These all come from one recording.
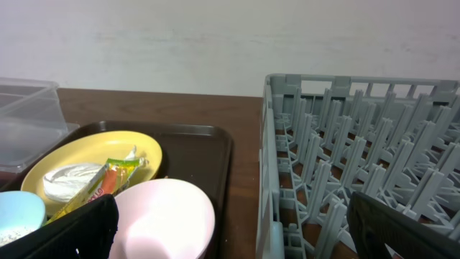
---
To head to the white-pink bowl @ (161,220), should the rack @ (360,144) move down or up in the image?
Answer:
Down.
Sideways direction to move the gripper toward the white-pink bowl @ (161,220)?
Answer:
Left.
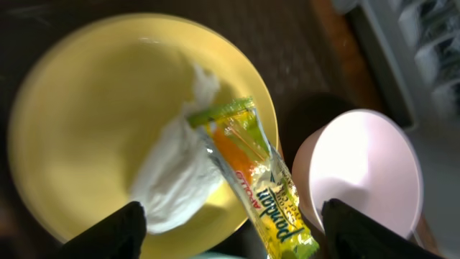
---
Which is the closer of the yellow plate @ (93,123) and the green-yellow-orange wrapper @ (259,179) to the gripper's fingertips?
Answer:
The green-yellow-orange wrapper.
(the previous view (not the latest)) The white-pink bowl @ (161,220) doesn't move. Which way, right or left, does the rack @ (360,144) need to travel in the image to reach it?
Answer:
Left.
